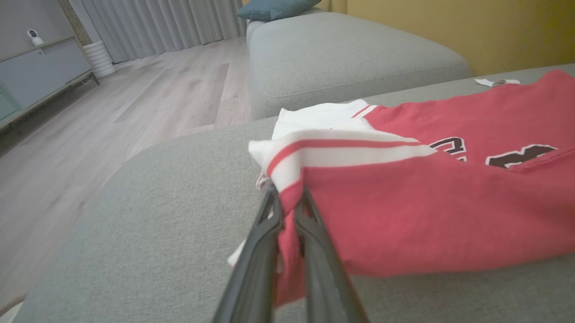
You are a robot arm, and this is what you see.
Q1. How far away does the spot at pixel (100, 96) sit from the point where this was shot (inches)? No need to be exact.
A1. 76 in

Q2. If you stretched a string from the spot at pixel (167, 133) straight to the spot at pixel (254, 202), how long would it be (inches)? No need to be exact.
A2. 46 in

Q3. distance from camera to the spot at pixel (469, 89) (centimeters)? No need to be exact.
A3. 32 cm

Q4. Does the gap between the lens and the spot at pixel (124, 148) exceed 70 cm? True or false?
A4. true

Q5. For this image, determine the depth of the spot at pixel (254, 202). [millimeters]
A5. 211 mm

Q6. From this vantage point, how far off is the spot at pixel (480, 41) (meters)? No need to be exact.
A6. 0.52 m

